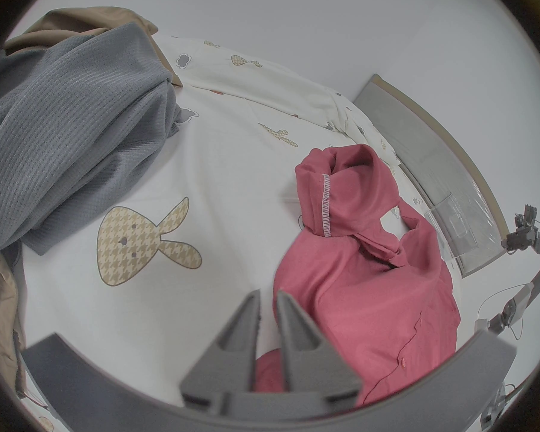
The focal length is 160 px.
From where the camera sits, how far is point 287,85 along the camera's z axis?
1.114 feet

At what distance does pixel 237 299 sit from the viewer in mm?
95

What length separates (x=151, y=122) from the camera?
0.307 ft

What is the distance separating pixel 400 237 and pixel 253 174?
1.034ft

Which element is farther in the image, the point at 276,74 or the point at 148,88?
the point at 276,74

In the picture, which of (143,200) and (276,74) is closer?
(143,200)

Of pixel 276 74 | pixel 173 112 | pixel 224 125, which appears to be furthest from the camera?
pixel 276 74

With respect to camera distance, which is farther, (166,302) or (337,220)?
(337,220)

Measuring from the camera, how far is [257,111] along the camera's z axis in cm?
28.9

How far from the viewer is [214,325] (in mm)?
82

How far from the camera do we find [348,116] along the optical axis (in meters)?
0.42

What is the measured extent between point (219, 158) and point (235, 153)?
0.03m

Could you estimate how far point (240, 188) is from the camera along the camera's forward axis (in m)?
0.15

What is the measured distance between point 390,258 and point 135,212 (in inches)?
9.84

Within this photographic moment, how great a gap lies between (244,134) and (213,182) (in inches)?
4.35

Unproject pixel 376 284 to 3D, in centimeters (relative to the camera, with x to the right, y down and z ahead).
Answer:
(10.1, 6.5, 12.3)

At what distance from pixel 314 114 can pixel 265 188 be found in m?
0.37

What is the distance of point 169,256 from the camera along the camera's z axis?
9.3cm

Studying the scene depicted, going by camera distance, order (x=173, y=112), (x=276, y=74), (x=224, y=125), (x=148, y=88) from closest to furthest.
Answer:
(x=148, y=88)
(x=173, y=112)
(x=224, y=125)
(x=276, y=74)

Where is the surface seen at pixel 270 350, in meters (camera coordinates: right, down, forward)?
(0.001, 0.089, 0.083)

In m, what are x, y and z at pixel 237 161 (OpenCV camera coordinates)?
(-0.036, -0.062, 0.168)

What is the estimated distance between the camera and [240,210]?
135 mm

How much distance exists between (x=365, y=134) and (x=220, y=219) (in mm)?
593
